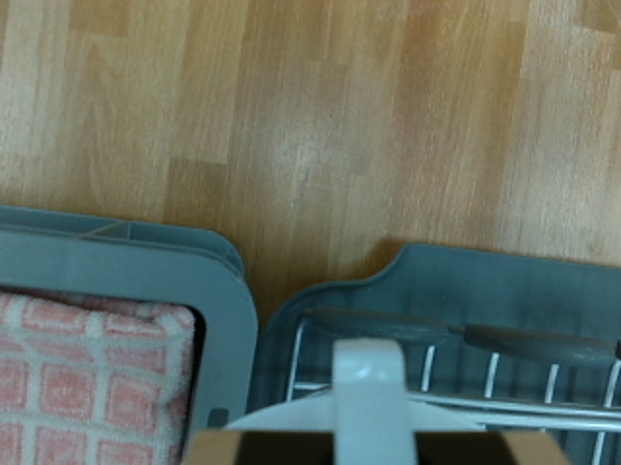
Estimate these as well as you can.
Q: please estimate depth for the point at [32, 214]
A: 10.7 inches.
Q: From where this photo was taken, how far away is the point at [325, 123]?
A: 12.0 inches.
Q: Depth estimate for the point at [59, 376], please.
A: 7.7 inches.
